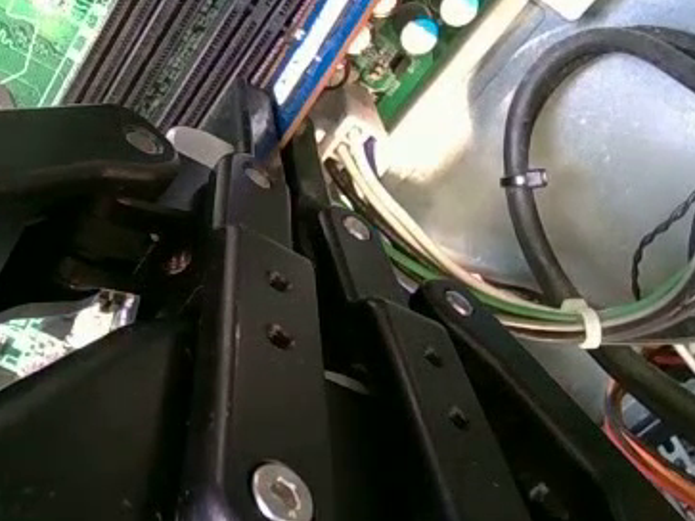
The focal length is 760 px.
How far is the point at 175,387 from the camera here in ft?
0.257

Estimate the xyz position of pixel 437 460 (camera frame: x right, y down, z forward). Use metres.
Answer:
(0.009, 0.020, 0.081)

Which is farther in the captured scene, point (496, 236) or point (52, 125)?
point (496, 236)

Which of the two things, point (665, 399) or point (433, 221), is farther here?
point (433, 221)

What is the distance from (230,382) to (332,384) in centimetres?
2.2

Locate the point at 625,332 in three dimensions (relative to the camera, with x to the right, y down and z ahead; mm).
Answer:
(52, 13, 151)

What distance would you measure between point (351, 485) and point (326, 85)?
0.320 ft

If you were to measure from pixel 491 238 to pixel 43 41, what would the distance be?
0.125 meters

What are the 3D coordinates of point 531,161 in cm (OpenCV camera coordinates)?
(4.6, -2.5, 19.8)

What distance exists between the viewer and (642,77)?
0.190 metres

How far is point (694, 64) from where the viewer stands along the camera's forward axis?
0.181m

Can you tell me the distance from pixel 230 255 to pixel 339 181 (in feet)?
0.209

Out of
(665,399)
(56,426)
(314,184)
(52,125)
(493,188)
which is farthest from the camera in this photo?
(493,188)

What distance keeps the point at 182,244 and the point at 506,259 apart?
0.124m

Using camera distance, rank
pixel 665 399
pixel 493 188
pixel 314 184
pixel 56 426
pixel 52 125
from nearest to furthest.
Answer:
pixel 56 426, pixel 52 125, pixel 314 184, pixel 665 399, pixel 493 188

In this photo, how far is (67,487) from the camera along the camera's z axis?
61 mm

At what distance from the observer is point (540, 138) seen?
19.5 centimetres

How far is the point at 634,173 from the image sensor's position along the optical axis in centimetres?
20.3

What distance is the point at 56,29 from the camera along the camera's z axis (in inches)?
5.95

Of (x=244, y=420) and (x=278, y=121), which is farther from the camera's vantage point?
(x=278, y=121)

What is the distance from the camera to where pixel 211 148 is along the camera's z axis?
0.416ft

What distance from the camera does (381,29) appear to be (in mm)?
159
